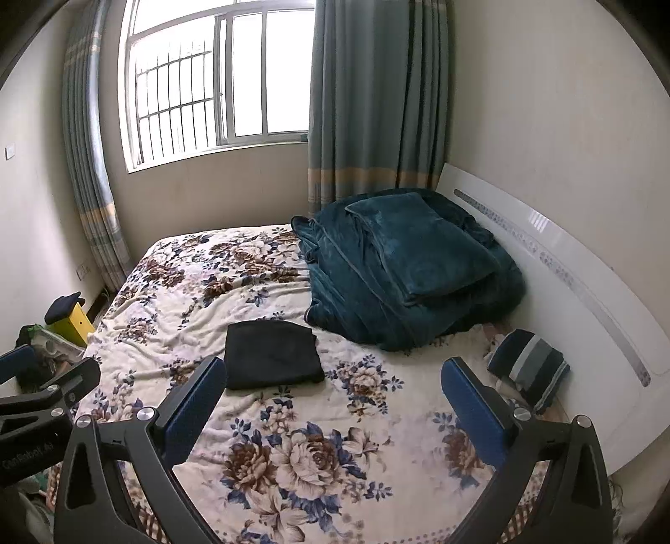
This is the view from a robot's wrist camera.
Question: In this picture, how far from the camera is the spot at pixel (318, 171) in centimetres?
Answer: 131.0

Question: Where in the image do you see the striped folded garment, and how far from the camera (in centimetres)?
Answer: (529, 365), 55.5 centimeters

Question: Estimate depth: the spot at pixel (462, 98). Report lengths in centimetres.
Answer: 100.5

